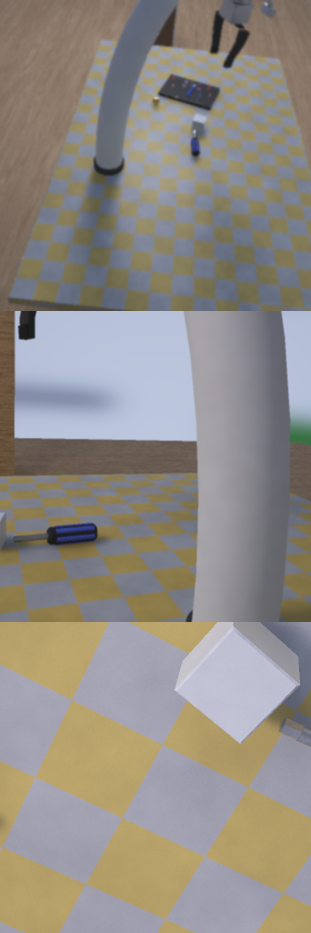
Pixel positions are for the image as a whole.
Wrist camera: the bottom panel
Question: From where this photo was taken, how far away is the spot at x=65, y=900?
[a] 18.8 inches [b] 10.9 inches [c] 32.7 inches
Answer: a

Question: Compute the depth of the cube near x=238, y=674 in camera coordinates.
[a] 8.7 inches [b] 22.9 inches [c] 14.1 inches
Answer: c

Question: Of the spot at x=303, y=636 and the spot at x=230, y=873, is the latter farther from the camera?
[a] No [b] Yes
Answer: b

Question: Depth estimate for the spot at x=279, y=801, please.
[a] 8.1 inches [b] 16.9 inches
Answer: b

Question: What is the true 3D distance from the cube near x=238, y=674 to the spot at x=279, y=801?
[a] 3.8 inches [b] 2.2 inches
Answer: a

Question: Find the distance between the spot at x=183, y=858 and the camera.
[a] 9.5 inches [b] 17.9 inches
Answer: b

Question: Find the real distance, not the image one, between the spot at x=65, y=900 and the spot at x=303, y=636.
[a] 8.1 inches [b] 4.5 inches [c] 2.6 inches [d] 1.4 inches
Answer: a

